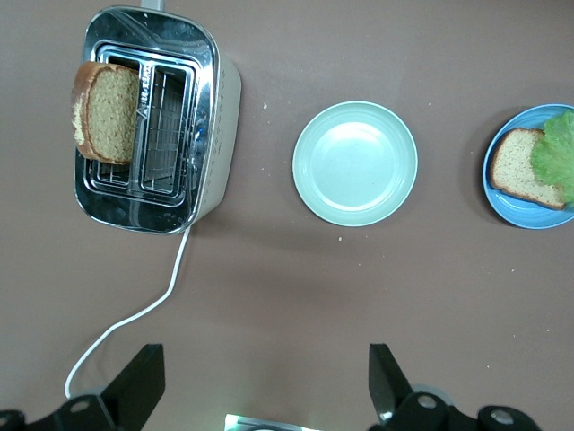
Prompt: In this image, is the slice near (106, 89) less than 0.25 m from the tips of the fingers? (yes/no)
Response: No

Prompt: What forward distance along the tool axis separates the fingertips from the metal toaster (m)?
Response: Something like 0.283 m.

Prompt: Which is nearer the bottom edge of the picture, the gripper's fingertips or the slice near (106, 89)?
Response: The gripper's fingertips are nearer the bottom of the picture than the slice near (106, 89).

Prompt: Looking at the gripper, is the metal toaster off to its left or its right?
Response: Left, I think.

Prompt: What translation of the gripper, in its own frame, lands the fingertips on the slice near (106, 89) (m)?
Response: Move 0.183 m left, 0.180 m up and 0.213 m forward.

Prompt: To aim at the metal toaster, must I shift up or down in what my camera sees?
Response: Up, in its own frame.

